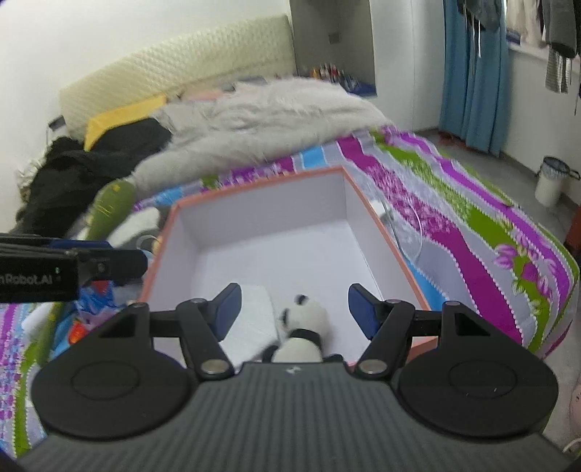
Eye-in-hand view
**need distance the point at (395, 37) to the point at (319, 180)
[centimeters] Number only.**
171.8

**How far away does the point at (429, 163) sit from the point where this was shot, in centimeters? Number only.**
64.5

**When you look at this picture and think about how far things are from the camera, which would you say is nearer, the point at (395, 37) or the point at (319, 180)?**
point at (319, 180)

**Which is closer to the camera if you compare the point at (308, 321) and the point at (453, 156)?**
point at (308, 321)

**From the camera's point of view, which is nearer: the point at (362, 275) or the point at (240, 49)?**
point at (362, 275)

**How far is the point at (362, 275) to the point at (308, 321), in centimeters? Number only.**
14.6

